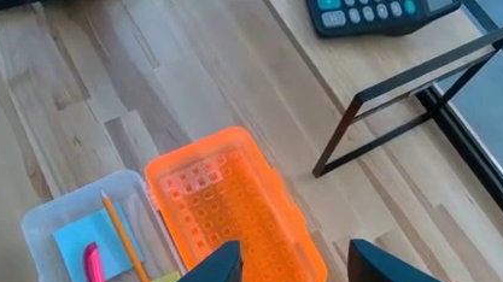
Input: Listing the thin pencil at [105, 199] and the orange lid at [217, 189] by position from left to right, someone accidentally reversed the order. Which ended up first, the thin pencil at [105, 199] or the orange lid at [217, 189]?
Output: the orange lid
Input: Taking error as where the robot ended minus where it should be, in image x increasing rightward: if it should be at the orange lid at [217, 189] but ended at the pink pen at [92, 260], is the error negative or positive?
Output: negative
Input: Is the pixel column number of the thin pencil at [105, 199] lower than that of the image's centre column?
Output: yes
